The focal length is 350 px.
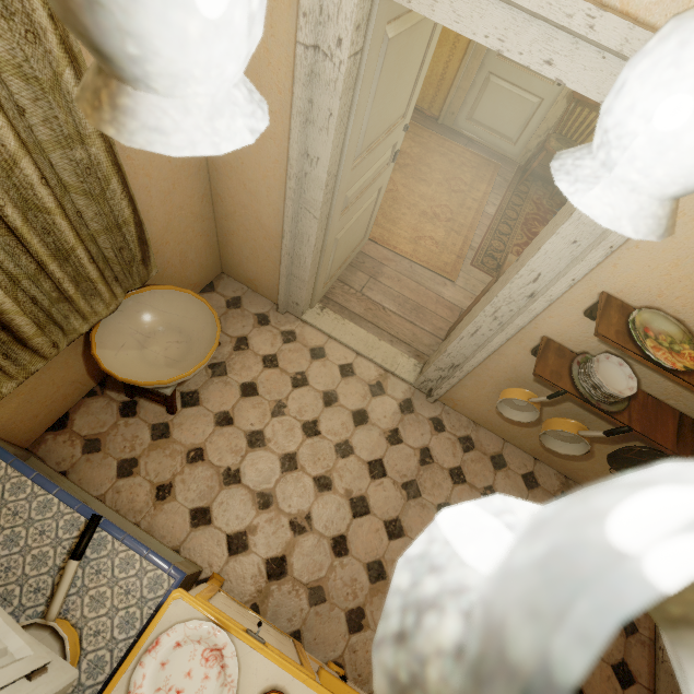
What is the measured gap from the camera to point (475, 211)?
4.31 metres

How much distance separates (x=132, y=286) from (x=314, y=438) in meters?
1.52

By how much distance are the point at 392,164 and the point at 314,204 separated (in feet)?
4.00

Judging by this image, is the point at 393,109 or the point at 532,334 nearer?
the point at 532,334

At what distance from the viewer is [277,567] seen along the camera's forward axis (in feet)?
6.93

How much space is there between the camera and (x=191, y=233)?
245cm

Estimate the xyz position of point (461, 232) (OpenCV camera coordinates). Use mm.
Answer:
(1333, -1332, 4054)

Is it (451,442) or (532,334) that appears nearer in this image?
(532,334)

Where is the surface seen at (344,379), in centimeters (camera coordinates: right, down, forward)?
(-2, 26, 282)

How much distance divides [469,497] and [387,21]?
2.81 m

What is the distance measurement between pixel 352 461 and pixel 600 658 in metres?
1.99

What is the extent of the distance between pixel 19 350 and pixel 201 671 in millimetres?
1561

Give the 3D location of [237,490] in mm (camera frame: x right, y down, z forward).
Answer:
(-708, 929, 2272)

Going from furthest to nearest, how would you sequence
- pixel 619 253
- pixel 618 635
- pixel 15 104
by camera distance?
pixel 618 635, pixel 619 253, pixel 15 104

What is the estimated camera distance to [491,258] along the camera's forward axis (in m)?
3.94

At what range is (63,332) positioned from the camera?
184 centimetres

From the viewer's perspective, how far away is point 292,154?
1799 millimetres

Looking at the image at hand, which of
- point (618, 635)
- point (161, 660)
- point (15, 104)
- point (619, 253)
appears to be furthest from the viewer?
point (618, 635)

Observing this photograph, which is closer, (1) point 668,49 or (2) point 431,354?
(1) point 668,49

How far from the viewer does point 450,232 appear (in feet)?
13.2

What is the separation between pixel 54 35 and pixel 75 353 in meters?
1.59

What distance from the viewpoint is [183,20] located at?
0.92ft

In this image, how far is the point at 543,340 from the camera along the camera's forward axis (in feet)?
6.27
